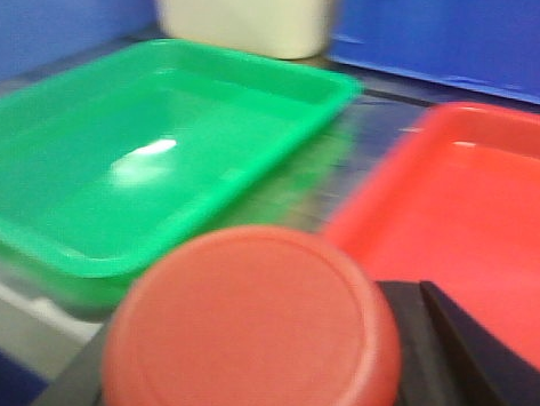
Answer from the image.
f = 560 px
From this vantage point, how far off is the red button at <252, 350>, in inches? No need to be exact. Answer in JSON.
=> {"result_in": 3}
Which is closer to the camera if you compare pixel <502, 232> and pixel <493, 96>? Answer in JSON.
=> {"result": "pixel <502, 232>"}
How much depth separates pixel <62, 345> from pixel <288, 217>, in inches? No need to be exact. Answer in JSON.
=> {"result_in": 4}
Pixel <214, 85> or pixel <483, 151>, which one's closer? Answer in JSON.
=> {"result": "pixel <483, 151>"}
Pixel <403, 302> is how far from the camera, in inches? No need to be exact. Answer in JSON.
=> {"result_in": 4}
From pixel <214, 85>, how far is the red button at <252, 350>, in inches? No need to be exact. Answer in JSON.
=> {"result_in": 21}
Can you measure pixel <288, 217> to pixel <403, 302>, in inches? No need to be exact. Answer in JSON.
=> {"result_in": 12}
